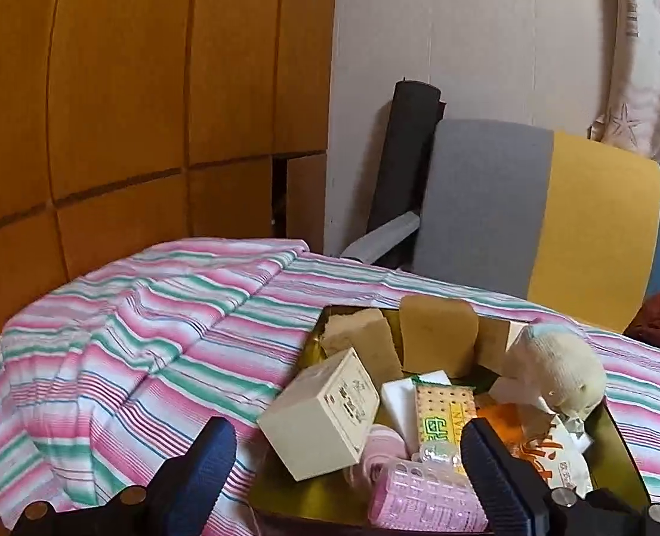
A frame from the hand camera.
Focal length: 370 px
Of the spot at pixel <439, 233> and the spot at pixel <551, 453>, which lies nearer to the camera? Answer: spot at pixel <551, 453>
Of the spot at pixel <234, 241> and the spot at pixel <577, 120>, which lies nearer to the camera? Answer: spot at pixel <234, 241>
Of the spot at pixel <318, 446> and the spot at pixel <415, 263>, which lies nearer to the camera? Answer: spot at pixel <318, 446>
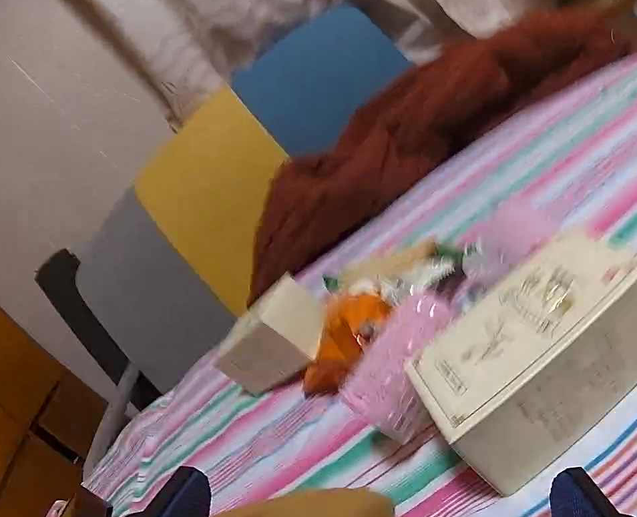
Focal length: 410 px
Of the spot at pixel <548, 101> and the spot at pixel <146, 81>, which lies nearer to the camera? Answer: spot at pixel <548, 101>
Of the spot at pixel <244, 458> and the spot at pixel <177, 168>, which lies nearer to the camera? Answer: spot at pixel <244, 458>
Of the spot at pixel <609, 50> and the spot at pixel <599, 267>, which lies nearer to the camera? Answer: spot at pixel <599, 267>
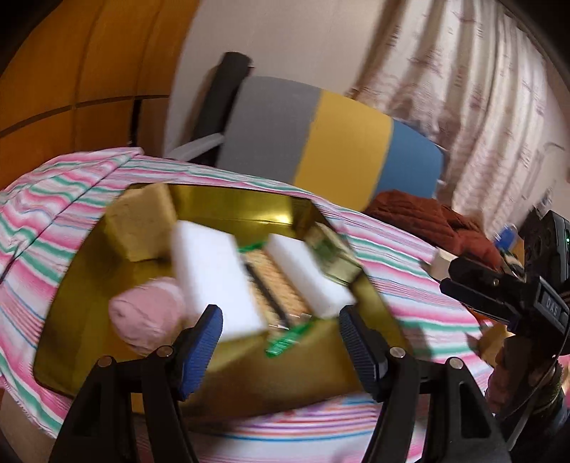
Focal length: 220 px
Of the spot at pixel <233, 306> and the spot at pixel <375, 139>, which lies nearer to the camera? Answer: spot at pixel <233, 306>
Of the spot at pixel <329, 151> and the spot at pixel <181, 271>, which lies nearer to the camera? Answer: spot at pixel <181, 271>
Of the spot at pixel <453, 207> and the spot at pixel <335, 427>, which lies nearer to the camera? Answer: spot at pixel <335, 427>
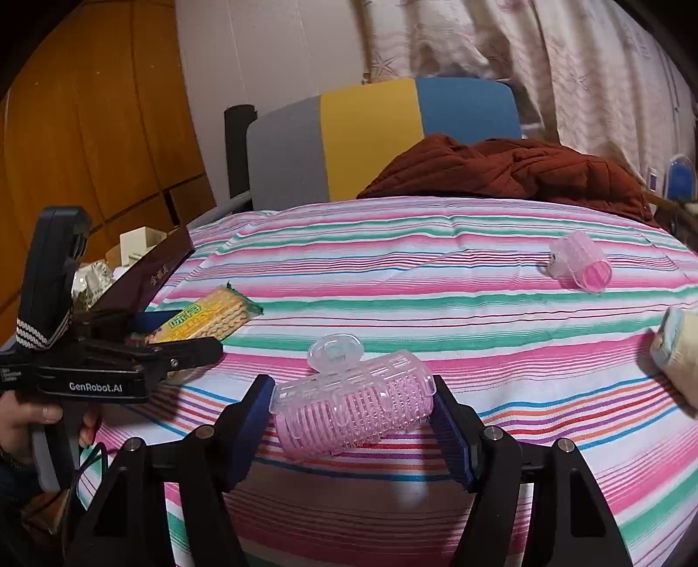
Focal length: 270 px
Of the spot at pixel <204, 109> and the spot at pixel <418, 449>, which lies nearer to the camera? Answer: spot at pixel <418, 449>
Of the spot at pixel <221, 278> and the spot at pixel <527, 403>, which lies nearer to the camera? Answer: spot at pixel <527, 403>
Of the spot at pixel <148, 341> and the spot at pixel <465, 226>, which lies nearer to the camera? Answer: spot at pixel <148, 341>
